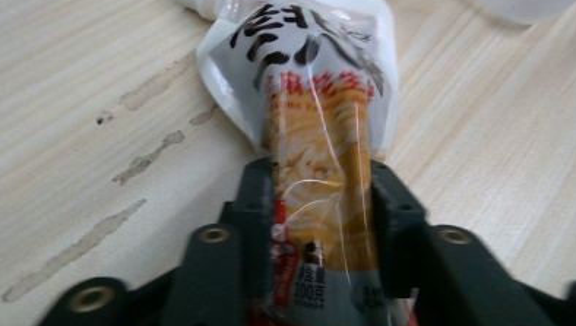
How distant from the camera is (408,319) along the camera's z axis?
76mm

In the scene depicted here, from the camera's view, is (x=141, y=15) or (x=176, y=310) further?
(x=141, y=15)

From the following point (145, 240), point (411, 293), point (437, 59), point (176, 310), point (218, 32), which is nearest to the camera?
point (176, 310)

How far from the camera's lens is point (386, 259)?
0.075 m

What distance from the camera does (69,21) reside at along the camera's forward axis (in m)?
0.134

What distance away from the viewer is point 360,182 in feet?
0.271

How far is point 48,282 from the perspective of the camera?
0.320 ft

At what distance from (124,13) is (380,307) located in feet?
0.496

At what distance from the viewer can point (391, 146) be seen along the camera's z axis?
12.8cm

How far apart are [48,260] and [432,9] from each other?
0.639ft

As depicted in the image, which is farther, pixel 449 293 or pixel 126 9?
pixel 126 9

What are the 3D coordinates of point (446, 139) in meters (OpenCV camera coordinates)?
(0.067, -0.010, 0.134)

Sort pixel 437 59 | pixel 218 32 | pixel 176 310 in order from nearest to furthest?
pixel 176 310
pixel 218 32
pixel 437 59

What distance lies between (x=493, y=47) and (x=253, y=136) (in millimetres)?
136

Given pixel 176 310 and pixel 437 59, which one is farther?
pixel 437 59

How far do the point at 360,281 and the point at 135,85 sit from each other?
0.111 meters

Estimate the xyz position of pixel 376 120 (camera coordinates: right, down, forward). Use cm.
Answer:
(2.7, -1.3, 9.8)

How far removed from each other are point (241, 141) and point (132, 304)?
73 millimetres

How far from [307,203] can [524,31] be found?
163 millimetres

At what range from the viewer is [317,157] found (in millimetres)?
85

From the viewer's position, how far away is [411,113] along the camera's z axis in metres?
0.137

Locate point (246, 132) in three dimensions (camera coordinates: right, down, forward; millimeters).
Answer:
(-15, -11, 111)

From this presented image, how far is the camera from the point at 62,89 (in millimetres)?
122
